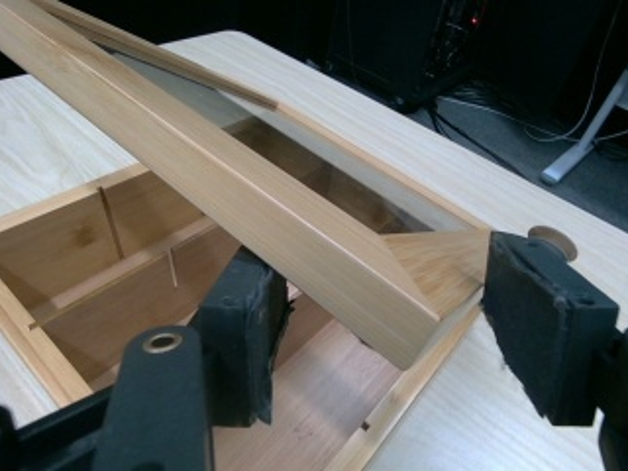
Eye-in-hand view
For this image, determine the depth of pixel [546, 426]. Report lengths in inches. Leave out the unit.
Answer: 10.5
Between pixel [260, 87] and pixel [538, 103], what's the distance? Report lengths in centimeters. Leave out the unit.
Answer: 156.6
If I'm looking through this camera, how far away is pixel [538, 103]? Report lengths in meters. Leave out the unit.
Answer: 1.688
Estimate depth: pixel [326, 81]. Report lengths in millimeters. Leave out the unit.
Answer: 571
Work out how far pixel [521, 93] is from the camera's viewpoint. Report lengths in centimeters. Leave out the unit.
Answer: 174.6
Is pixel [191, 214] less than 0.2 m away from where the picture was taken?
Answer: no
